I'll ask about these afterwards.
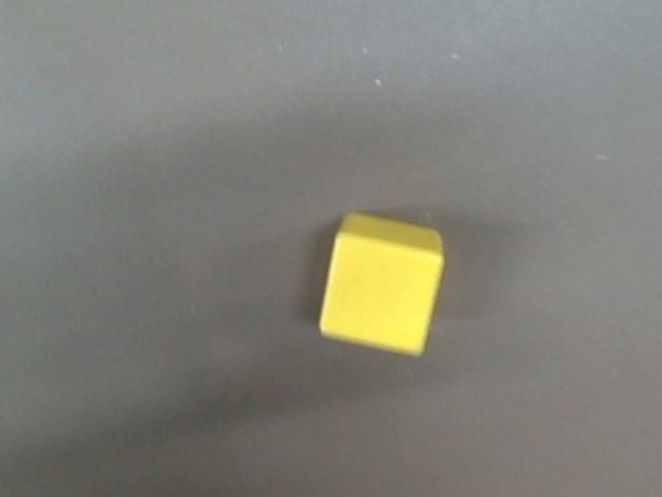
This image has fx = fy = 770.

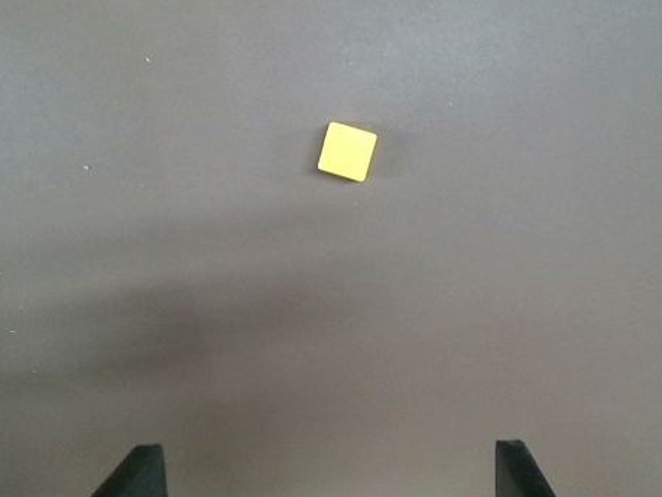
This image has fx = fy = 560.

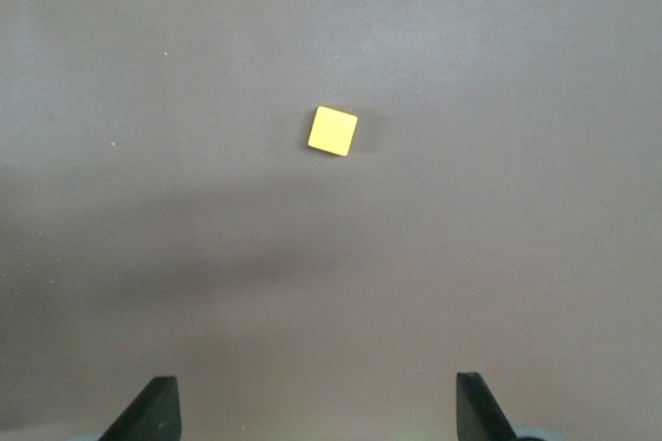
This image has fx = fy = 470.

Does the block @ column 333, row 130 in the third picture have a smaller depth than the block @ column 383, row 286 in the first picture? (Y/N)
N.
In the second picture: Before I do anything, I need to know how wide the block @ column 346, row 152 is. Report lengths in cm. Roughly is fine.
Around 5 centimeters.
